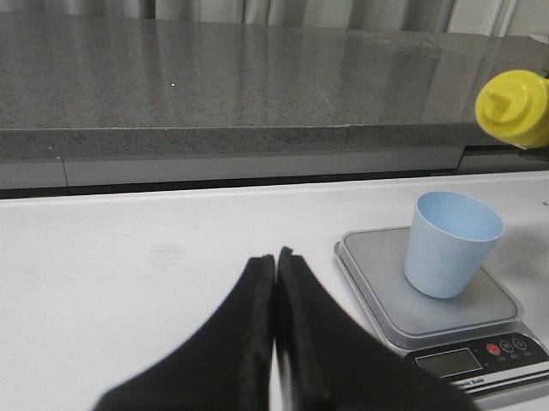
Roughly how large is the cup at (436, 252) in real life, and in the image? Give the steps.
Real span ~ 10.2 cm
Edges: (414, 287), (472, 197)
Span in pixels = sqrt((472 - 414)**2 + (287 - 197)**2) = 107 px
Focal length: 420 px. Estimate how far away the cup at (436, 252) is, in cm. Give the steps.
Distance = focal length * real span / span in pixels = 420 * 10.2 / 107 = 40.0 cm
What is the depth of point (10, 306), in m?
0.398
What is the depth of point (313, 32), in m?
1.068
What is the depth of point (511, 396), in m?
0.348
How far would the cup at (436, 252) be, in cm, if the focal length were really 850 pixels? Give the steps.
Distance = focal length * real span / span in pixels = 850 * 10.2 / 107 = 81.0 cm
